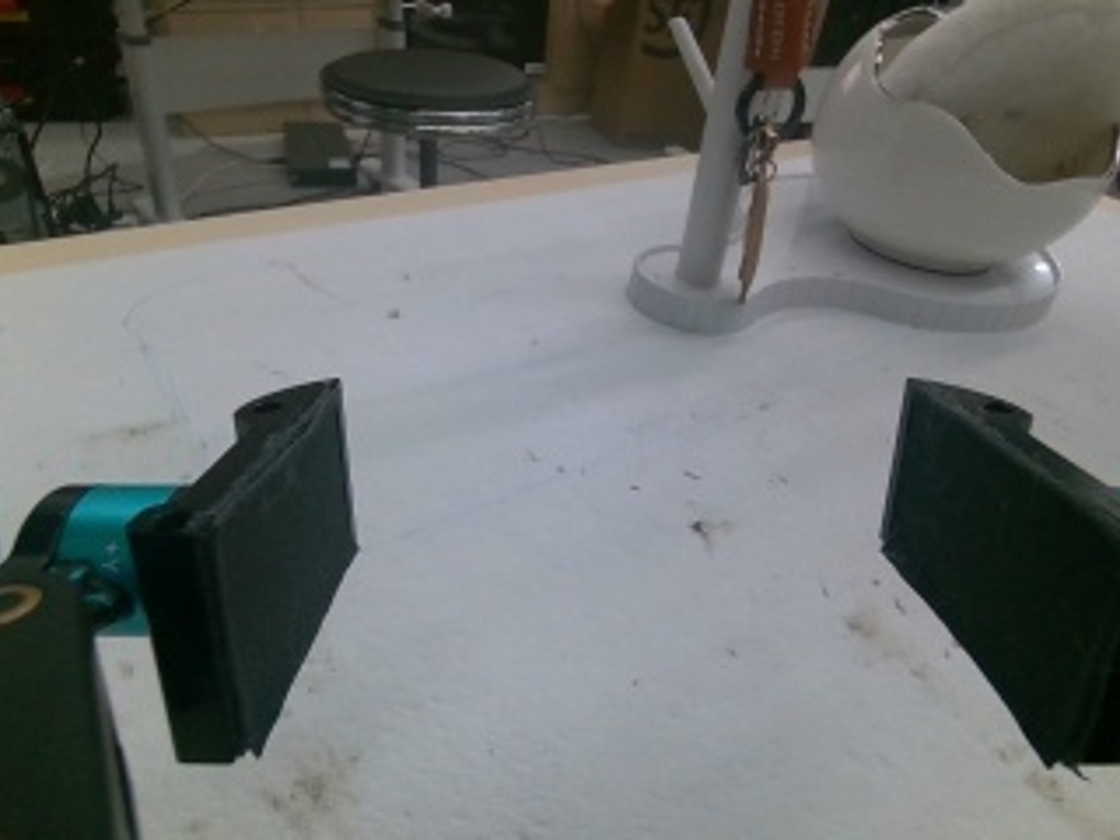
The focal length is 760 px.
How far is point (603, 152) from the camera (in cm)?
254.1
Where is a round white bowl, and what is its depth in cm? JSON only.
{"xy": [922, 194], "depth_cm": 33.4}
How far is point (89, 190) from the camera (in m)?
1.717
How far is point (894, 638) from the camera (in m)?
0.201
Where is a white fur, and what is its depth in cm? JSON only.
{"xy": [1041, 68], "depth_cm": 30.3}
